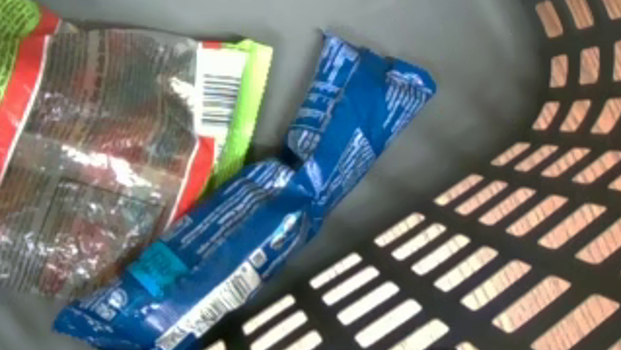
Tell me the distance from the camera to the spot at pixel (2,45). Roughly is fine. Say it as you would aloud.
Twenty-four centimetres
What is the distance between the camera and the spot at pixel (84,181)? Roughly is fine. Say it as you would aloud.
Twenty-five centimetres
How far into the scene is the spot at pixel (586,312), counting from the camera? Roughly is fine. Say it as you would aloud.
Seventeen centimetres
Estimate depth: the spot at pixel (571,119). Roughly is fine. Say it as you would aloud.
Twenty-nine centimetres
